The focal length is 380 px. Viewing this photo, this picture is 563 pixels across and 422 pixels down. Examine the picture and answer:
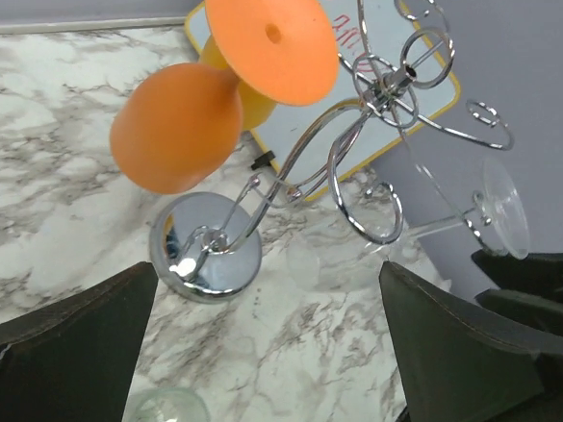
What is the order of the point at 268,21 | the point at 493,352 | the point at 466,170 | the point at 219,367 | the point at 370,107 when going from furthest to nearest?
the point at 466,170 > the point at 219,367 > the point at 370,107 > the point at 268,21 > the point at 493,352

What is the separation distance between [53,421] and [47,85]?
497 mm

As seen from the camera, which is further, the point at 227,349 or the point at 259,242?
the point at 259,242

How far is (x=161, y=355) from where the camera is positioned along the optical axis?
412 mm

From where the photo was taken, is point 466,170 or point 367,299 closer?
point 367,299

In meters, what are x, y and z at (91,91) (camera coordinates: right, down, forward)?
(-0.248, -0.156, 0.497)

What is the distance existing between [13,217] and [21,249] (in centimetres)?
3.6

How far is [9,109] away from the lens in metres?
0.433

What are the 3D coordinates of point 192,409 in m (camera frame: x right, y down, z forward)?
(-0.097, 0.218, 0.406)

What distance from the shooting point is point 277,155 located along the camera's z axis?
22.81 inches

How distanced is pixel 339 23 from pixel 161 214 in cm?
37.1

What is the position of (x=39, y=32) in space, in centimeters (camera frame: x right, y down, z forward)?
(-31.6, -23.4, 49.9)

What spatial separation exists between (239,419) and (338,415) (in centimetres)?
14.8

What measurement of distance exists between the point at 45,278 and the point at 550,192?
0.714 m

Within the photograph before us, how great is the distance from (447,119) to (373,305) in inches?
13.81

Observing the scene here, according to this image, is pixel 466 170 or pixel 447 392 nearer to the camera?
pixel 447 392

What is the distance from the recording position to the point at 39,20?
0.500 meters

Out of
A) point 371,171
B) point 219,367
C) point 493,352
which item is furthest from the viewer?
point 371,171

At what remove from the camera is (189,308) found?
0.450m

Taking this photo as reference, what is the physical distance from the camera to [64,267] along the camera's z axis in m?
0.397

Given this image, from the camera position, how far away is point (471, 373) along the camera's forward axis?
0.078 m

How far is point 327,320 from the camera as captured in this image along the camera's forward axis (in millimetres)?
549

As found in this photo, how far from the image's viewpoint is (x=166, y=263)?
0.443 meters
